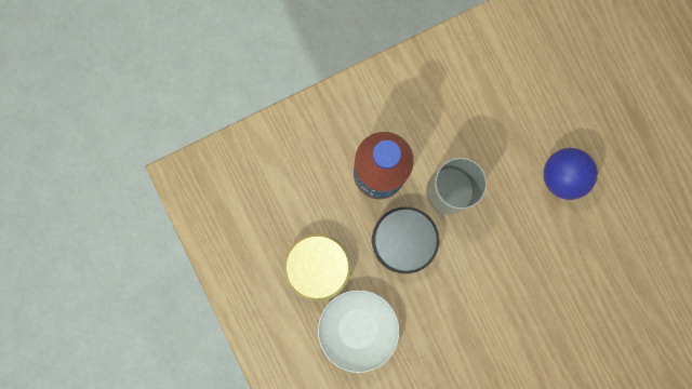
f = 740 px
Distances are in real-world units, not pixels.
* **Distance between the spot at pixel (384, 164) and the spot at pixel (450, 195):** 194mm
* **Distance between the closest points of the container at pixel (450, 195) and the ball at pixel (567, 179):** 87mm
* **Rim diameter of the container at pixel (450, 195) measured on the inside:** 58mm
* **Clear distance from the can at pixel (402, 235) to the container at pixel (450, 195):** 16mm
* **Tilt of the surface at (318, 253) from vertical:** 90°
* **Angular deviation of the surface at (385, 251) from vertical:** 89°
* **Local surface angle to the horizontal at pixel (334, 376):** 0°
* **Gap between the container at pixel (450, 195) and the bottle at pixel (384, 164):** 30mm
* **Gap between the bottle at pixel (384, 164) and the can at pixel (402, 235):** 17mm
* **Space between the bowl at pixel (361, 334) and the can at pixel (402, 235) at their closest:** 36mm
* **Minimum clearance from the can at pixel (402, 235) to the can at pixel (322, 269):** 32mm
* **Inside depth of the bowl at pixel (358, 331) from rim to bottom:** 28mm
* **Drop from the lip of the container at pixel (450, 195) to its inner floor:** 89mm
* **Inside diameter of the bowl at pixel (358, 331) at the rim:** 100mm
